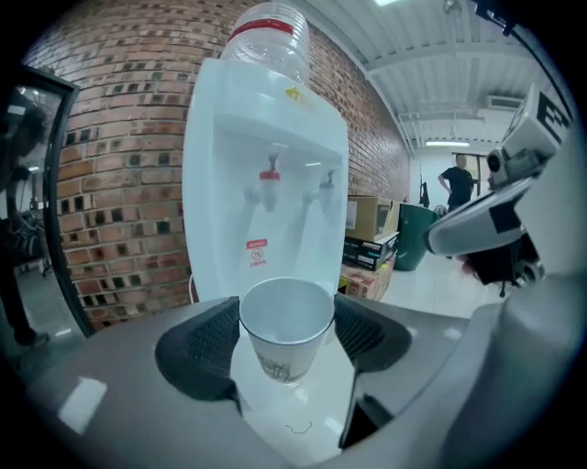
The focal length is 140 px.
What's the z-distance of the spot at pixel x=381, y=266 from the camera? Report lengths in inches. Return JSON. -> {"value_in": 27.7}
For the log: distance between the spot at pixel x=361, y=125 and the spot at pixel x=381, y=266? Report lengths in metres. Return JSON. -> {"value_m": 1.283}
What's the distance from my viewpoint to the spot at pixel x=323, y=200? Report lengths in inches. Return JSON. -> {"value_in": 9.0}
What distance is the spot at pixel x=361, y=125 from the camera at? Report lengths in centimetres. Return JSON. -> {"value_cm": 104.9}
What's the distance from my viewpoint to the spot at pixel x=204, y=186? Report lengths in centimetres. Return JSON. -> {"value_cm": 12.2}
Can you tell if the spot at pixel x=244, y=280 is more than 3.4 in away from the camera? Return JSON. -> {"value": true}
